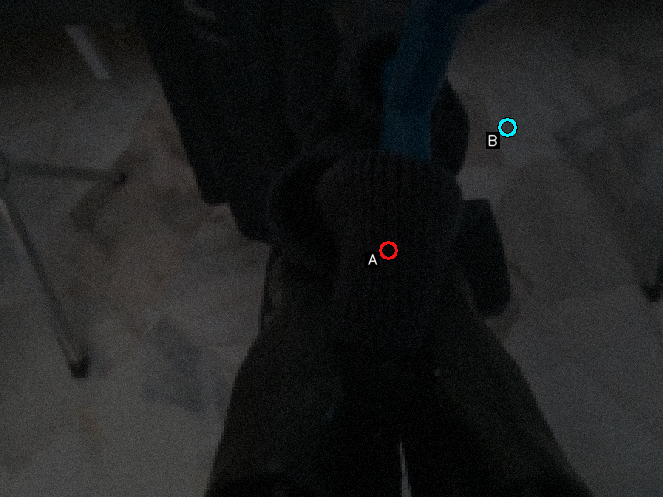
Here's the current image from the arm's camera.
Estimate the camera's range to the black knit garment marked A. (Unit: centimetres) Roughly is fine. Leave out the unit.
6

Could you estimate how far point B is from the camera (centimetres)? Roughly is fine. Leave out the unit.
99

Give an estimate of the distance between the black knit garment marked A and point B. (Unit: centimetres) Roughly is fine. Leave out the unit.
106

